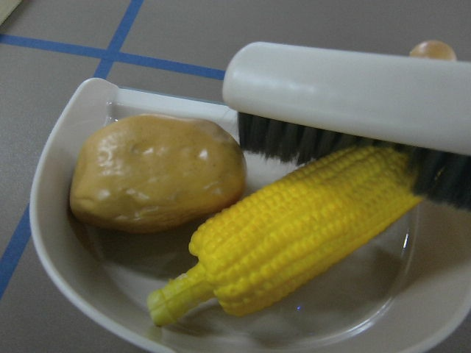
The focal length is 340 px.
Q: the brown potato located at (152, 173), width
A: I'd say 0.059 meters.
